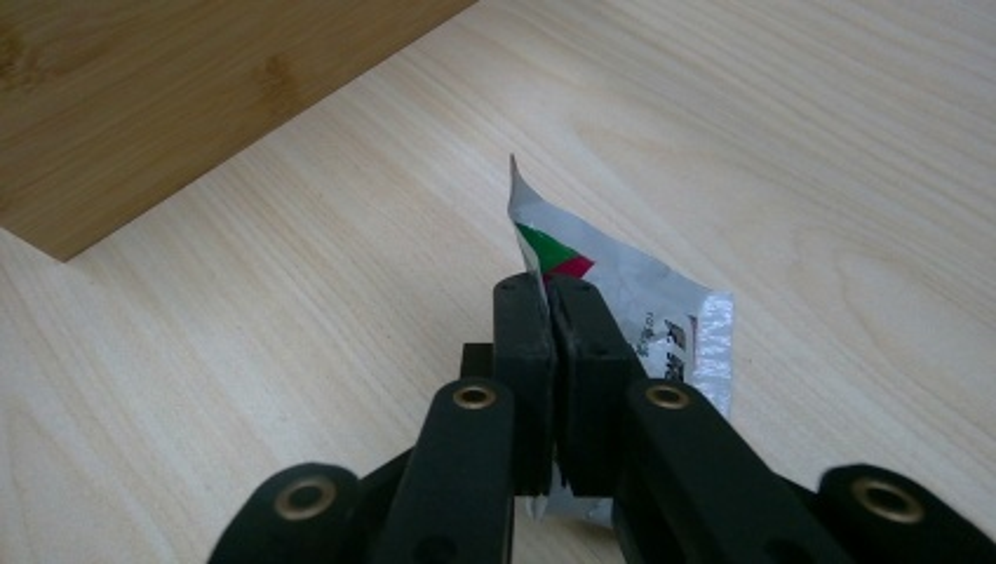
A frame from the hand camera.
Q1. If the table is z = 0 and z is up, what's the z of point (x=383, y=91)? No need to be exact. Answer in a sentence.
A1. It's 0 inches up.

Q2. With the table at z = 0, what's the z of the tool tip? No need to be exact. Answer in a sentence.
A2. The tips are 1 inch up.

